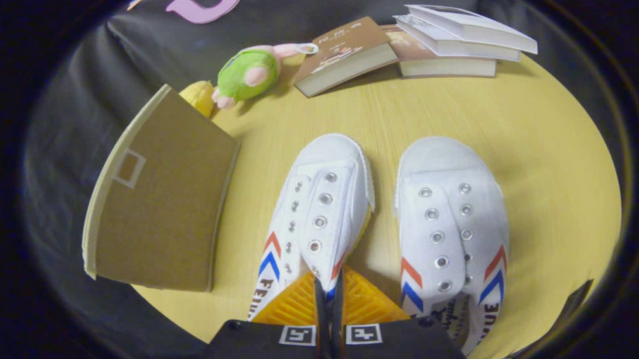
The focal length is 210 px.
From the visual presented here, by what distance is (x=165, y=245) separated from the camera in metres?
0.18

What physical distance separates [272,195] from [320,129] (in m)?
0.12

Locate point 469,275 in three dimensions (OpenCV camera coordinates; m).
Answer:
(0.094, 0.068, 0.092)

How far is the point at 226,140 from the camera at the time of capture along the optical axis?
0.31 metres

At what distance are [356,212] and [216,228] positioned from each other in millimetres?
218

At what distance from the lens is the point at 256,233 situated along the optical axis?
0.772 feet

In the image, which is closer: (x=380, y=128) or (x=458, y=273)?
(x=458, y=273)

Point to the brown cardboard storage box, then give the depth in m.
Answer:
[161,209], 0.185 m

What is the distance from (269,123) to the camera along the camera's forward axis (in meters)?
0.33

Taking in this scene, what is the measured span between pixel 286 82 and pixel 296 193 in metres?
0.32

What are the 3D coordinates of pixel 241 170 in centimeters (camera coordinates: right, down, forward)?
(-12.0, -1.8, 30.2)

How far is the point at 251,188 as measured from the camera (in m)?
0.27

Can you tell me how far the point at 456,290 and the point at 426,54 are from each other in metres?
0.33

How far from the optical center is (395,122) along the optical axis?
0.23m

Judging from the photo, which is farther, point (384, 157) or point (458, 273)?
point (384, 157)

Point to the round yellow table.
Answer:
(541, 146)

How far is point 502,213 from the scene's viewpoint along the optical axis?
0.10 m

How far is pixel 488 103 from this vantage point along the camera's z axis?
0.604 ft

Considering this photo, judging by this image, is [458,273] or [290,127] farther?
[290,127]

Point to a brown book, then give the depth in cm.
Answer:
(345, 53), 24.6 cm
